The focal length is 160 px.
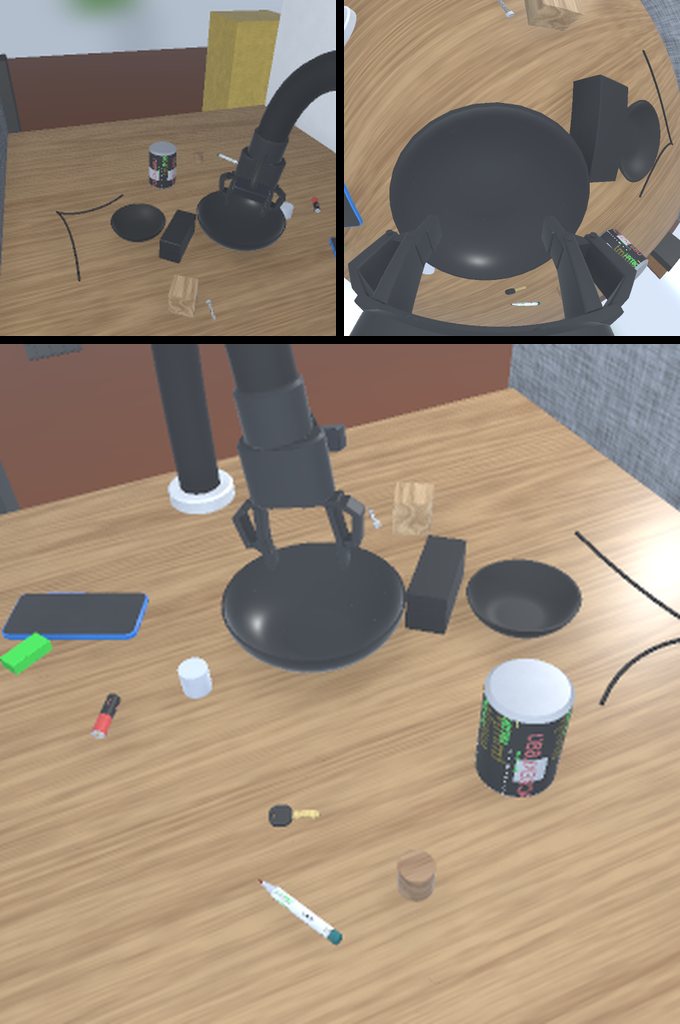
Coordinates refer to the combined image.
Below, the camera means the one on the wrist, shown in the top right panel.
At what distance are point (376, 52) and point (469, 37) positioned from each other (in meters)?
0.12

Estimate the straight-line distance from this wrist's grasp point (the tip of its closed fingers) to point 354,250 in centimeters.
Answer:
31.3

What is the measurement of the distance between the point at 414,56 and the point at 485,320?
0.61m

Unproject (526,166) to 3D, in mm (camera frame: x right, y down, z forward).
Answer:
(16, -2, 183)

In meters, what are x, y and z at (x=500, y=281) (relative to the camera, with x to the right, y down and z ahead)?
(-0.017, 0.216, 0.253)

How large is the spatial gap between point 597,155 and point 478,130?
0.12 m

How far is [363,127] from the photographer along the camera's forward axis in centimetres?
13.0

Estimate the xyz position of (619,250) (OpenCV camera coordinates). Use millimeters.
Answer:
(191, 143, 215)

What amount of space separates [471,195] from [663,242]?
1.43 m

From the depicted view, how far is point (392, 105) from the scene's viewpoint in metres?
0.13

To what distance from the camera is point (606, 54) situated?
0.16 metres

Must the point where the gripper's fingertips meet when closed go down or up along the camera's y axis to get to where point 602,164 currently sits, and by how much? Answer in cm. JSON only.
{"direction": "up", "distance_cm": 4.5}

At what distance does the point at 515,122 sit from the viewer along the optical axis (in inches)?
5.52

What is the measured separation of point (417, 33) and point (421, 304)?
0.52 meters

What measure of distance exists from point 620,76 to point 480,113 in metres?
0.22

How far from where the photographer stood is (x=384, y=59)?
0.11 metres

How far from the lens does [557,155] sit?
162 millimetres

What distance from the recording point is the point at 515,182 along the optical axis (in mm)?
188

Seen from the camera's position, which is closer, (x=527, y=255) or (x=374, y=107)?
(x=374, y=107)

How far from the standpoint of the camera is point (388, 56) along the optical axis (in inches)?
4.42

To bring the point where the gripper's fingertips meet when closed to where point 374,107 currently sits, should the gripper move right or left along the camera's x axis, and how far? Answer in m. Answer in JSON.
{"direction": "left", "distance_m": 0.141}

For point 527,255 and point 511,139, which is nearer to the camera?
point 511,139

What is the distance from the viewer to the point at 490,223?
19.9 cm

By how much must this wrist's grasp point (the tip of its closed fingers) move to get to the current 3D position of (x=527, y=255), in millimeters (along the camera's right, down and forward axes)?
(36, 73, 85)
